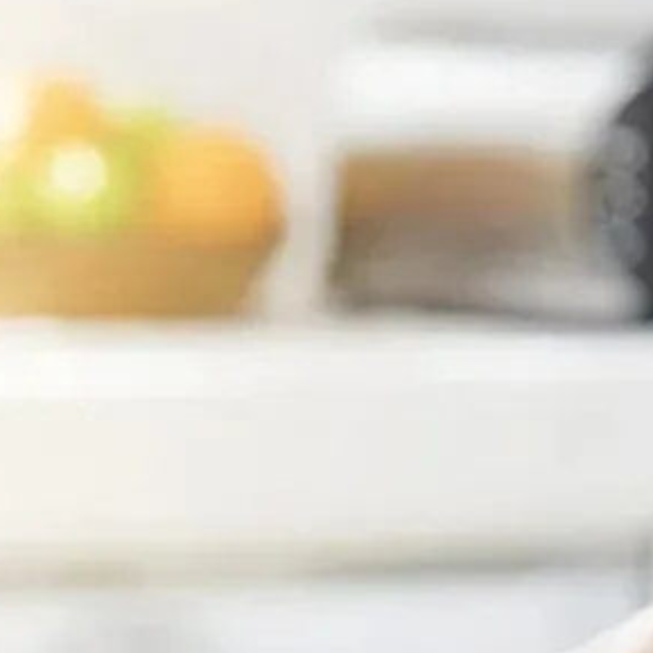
What's the grasp width for the orange fruit at pixel (x=213, y=186), in meters? Format: JSON
=> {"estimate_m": 0.07}
What is the depth value of the orange fruit at pixel (x=213, y=186), in meters? Format: JSON
=> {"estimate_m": 2.77}
